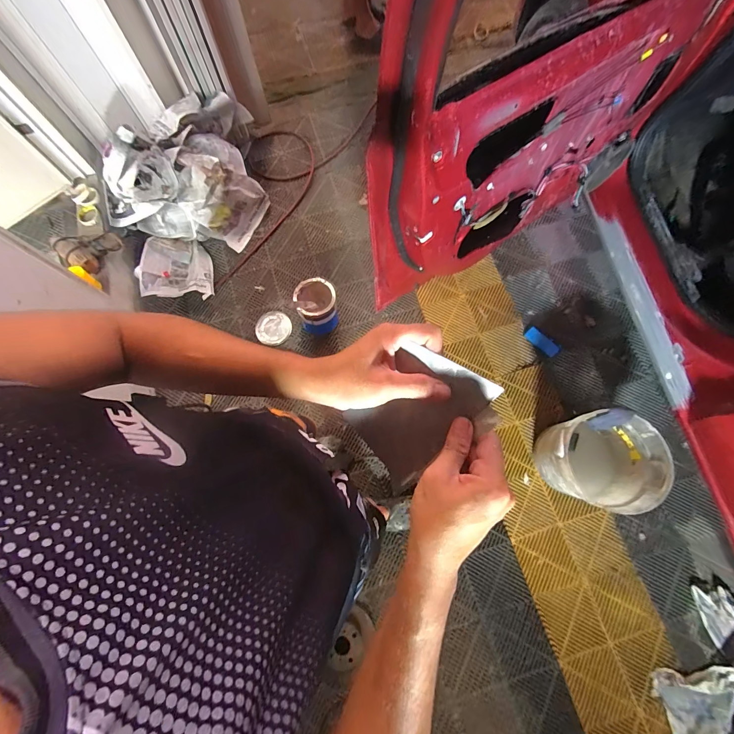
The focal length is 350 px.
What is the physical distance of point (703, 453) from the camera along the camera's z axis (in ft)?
3.360

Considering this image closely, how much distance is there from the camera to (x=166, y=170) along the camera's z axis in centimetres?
127.5

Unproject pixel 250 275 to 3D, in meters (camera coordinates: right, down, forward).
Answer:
(-0.510, -0.405, 1.504)

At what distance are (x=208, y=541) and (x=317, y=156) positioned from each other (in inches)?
69.87

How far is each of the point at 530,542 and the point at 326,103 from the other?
211.4cm

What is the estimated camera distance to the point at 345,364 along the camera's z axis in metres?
0.319

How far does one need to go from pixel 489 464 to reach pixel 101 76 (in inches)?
69.61

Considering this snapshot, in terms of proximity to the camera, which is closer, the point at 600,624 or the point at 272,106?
the point at 600,624

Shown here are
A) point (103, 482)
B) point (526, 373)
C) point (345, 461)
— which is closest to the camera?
point (103, 482)

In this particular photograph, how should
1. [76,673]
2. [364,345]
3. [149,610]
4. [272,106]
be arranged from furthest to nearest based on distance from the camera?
[272,106]
[364,345]
[149,610]
[76,673]

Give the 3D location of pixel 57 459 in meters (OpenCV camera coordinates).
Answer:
(-0.181, 0.054, 0.199)

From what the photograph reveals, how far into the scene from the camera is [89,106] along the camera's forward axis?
3.998 feet

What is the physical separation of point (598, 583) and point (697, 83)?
1.531 meters

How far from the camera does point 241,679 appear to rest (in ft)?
0.644

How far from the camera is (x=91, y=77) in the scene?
1.180 metres

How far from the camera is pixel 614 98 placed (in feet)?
2.708

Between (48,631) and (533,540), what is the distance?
1406 mm

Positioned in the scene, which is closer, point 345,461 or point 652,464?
point 345,461

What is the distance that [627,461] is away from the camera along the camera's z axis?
1.264 m

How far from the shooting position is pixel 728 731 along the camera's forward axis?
1.050 metres

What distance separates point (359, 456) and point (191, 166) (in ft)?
4.151

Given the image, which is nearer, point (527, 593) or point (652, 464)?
point (652, 464)

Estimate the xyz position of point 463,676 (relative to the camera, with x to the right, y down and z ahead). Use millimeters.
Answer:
(318, 1017, 1172)
